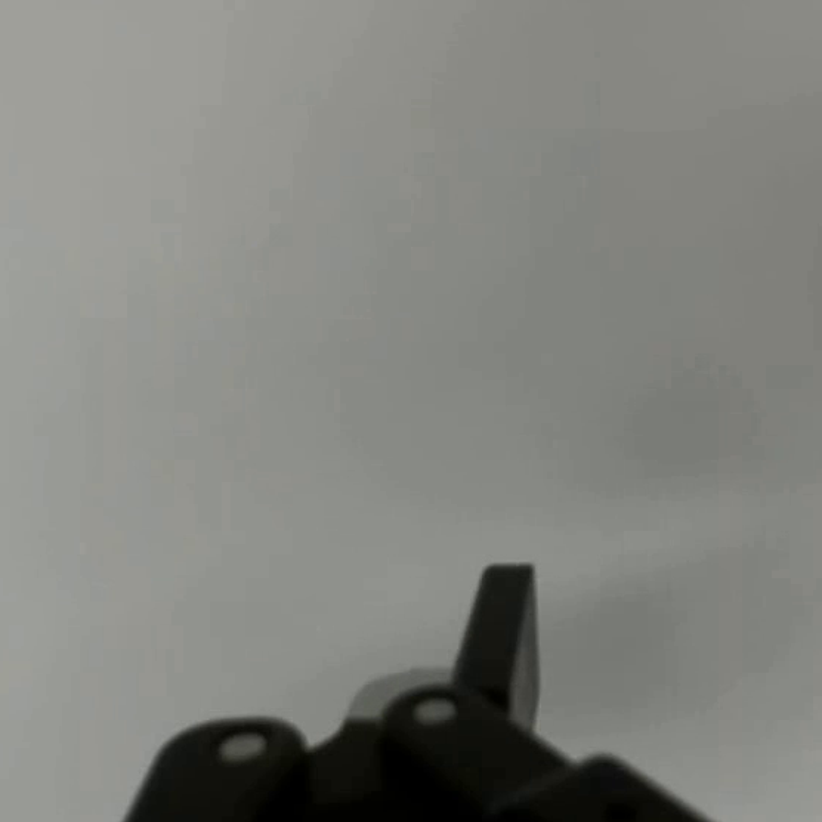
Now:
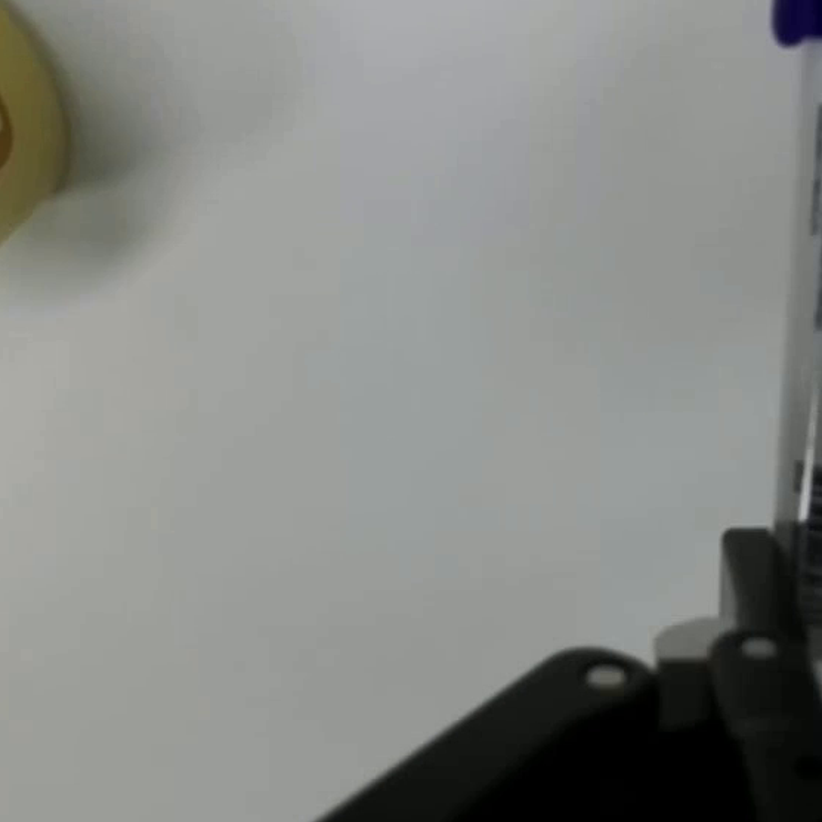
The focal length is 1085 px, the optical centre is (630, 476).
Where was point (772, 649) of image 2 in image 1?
on the gripper
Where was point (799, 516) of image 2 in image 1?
moved
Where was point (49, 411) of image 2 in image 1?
out of view
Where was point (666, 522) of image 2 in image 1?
out of view
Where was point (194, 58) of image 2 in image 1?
out of view
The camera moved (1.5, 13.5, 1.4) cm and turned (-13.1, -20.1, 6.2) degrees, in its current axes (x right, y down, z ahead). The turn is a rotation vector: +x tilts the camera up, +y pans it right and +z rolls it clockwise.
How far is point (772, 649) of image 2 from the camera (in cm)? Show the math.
Same point in image 1: it moves with the camera, so can't triangulate
Estimated depth: about 12.7 cm
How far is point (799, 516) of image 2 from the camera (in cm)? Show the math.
Same point in image 1: it moved, so can't triangulate
Estimated depth: about 15.4 cm
